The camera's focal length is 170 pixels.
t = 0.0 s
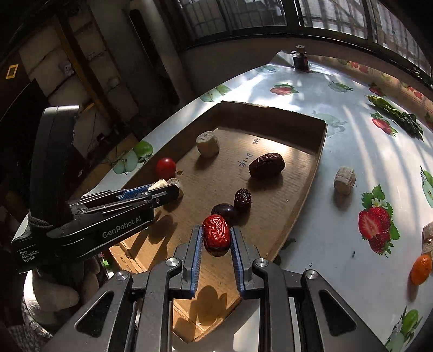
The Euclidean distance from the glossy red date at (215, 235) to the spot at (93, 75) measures 202.7 cm.
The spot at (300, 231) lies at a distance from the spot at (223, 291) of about 9.9 cm.
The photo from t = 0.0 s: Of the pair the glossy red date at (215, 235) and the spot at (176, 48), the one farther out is the spot at (176, 48).
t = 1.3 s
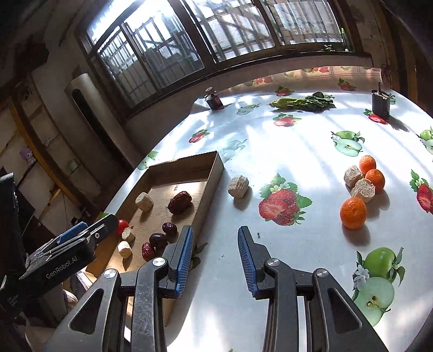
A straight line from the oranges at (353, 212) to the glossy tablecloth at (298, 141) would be 20.2 cm long.
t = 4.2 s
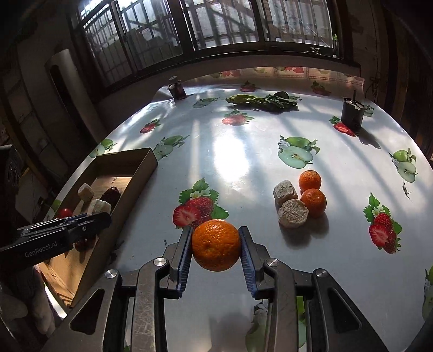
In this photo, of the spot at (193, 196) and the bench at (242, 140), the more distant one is the bench at (242, 140).
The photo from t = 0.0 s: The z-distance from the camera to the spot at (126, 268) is 14.3 cm.
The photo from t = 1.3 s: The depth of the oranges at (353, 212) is 13.2 cm.
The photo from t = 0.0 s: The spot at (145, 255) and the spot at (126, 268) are 4.0 cm apart.
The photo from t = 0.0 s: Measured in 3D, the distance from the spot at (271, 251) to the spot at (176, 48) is 210.2 cm.
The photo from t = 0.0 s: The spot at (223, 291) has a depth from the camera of 13.7 cm.
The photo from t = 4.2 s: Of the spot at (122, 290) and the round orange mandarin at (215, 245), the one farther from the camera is the round orange mandarin at (215, 245).
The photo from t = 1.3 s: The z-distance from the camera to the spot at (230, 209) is 24.7 cm.
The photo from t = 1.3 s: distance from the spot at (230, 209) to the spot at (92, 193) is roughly 203.7 cm
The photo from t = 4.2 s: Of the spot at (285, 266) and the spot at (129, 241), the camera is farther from the spot at (129, 241).
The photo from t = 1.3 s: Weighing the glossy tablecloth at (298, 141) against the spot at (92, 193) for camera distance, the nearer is the glossy tablecloth at (298, 141).
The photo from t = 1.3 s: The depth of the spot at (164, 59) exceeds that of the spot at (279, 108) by 82.8 cm.
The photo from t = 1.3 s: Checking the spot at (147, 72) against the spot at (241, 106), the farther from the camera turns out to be the spot at (147, 72).
